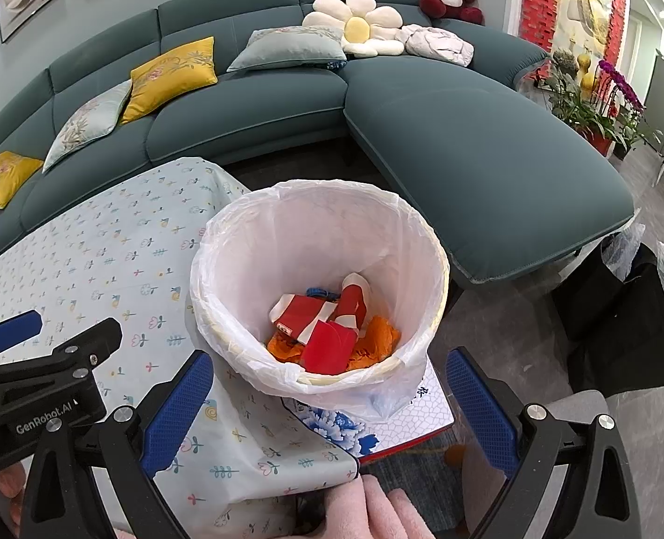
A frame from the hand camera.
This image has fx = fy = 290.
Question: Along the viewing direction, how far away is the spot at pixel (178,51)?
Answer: Around 84.2 centimeters.

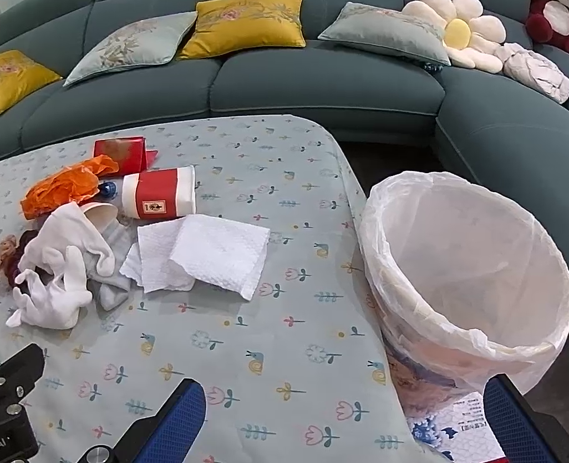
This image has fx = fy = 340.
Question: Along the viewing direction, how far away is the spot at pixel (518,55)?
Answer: Around 112.5 centimeters.

